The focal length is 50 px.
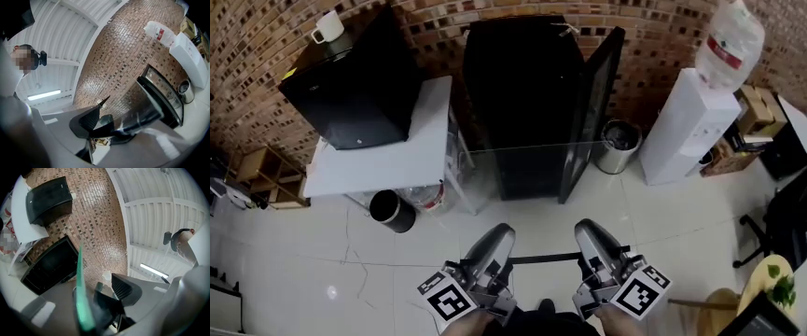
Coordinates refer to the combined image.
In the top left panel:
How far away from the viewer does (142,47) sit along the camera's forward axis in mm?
657

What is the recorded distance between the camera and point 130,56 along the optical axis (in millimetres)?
802

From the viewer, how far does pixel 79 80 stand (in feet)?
5.469

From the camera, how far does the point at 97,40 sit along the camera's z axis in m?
1.109

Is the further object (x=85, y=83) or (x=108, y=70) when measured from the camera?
(x=85, y=83)

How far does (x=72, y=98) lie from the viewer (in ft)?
7.299

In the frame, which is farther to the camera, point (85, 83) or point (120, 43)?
point (85, 83)

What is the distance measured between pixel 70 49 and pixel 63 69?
2.384 ft

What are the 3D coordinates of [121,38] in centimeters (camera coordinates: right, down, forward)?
(34.1, -93.4, 81.8)

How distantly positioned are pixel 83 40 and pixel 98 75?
134.4cm

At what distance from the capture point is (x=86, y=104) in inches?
64.32

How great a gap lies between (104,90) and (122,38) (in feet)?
4.068

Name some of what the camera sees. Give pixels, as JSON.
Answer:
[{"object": "pane", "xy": [148, 115]}]

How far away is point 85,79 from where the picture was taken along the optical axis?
1481mm

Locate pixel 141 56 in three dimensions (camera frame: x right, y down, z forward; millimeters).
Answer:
(641, -452, 700)

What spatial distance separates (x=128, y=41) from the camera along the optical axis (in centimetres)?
76.3

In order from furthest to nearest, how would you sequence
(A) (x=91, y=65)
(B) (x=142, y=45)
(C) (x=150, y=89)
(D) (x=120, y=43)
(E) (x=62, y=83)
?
(E) (x=62, y=83) > (A) (x=91, y=65) > (D) (x=120, y=43) > (B) (x=142, y=45) > (C) (x=150, y=89)

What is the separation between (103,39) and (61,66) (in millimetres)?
1547
